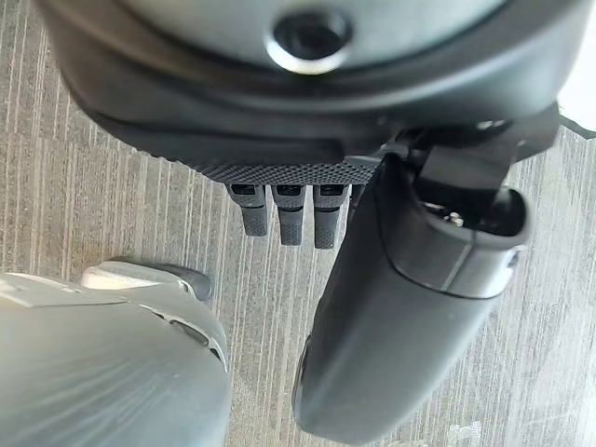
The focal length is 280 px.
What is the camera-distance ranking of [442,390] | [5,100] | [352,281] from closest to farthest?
[352,281]
[5,100]
[442,390]

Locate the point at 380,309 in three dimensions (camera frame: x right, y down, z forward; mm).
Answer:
(16, 17, 63)

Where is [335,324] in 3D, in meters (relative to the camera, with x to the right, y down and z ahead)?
(0.006, 0.022, 0.071)

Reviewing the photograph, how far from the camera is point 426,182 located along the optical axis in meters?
0.059

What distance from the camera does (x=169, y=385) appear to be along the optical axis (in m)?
0.136

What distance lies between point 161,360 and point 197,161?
118 mm

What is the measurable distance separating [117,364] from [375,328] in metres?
0.119

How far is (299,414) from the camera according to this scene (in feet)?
0.287

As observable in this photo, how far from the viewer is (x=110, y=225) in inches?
20.39

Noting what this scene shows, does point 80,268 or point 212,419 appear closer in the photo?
point 212,419

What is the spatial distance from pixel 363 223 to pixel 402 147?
19 mm

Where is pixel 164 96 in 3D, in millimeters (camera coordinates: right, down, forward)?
(-27, -26, 53)

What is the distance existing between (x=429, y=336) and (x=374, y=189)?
0.116 feet

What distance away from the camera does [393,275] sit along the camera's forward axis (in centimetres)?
6.0

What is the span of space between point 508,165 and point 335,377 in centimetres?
6.3

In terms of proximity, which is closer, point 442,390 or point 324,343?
point 324,343

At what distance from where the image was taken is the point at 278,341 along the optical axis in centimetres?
59.1

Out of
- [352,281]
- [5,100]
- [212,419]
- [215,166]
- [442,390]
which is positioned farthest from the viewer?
[442,390]

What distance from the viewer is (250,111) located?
0.055m

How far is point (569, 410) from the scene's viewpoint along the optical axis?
1.001 metres

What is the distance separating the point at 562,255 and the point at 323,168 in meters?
1.124

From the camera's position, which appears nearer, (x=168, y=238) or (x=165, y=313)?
(x=165, y=313)

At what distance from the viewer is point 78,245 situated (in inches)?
20.01
